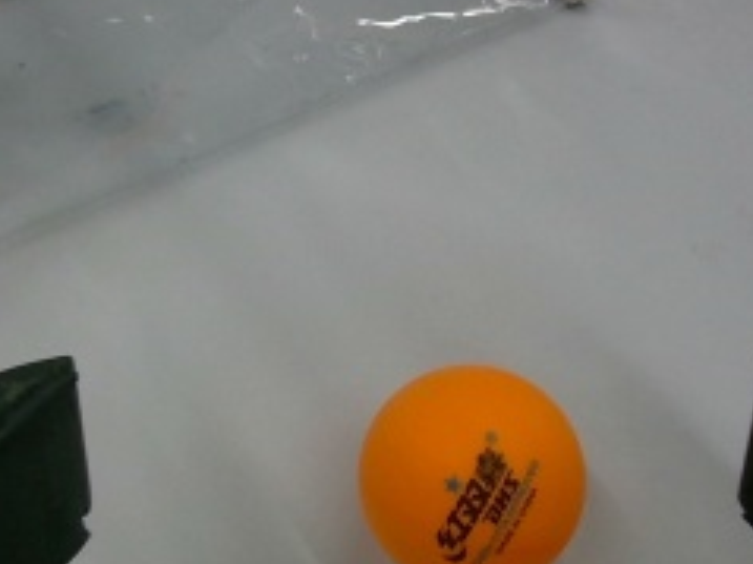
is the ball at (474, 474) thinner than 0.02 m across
no

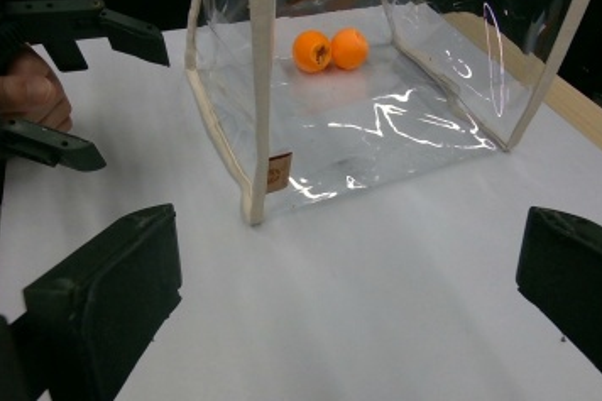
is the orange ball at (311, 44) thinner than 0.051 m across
yes

